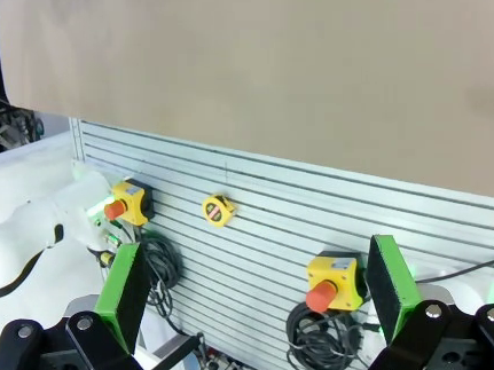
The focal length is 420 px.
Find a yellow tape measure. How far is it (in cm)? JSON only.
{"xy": [219, 210], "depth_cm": 75.9}
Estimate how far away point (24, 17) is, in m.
0.776
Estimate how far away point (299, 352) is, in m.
0.709
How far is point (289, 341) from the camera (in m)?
0.714
